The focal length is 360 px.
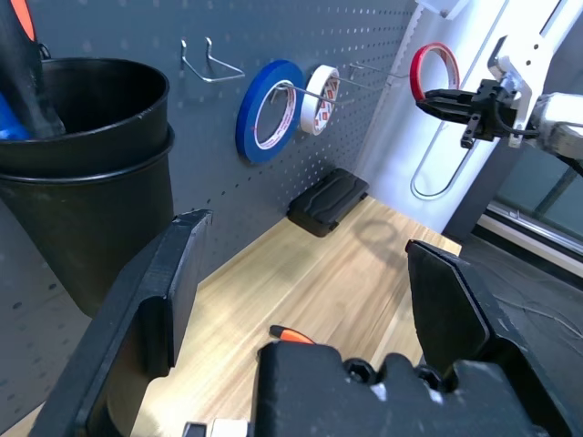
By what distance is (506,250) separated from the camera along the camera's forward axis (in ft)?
6.421

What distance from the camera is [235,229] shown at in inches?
19.38

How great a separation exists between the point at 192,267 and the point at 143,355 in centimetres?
2.8

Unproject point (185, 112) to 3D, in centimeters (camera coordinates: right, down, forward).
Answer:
(-8.6, -9.2, 30.2)

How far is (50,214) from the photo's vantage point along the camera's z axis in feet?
0.476

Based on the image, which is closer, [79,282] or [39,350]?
[79,282]

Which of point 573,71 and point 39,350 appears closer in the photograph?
point 39,350

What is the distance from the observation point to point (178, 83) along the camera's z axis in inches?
10.97

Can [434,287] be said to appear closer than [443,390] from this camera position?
No

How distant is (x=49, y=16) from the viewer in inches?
7.36

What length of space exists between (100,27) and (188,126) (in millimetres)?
109

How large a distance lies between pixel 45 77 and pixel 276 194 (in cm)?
39.9

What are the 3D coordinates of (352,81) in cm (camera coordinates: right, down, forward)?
(10.6, -23.1, 58.9)

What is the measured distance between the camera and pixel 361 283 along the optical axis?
1.855ft

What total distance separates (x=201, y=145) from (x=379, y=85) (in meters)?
0.514

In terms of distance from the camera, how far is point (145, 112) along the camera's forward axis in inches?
5.64

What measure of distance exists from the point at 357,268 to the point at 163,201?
45.9 cm

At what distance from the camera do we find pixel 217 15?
0.919ft

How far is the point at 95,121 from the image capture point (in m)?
0.190

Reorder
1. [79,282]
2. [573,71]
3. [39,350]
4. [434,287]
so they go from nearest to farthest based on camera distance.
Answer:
[434,287]
[79,282]
[39,350]
[573,71]

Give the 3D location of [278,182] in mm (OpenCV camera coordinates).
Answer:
(-14, -58, 536)

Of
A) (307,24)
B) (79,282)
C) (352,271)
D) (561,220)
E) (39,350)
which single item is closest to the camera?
(79,282)

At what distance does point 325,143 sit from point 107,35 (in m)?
0.448
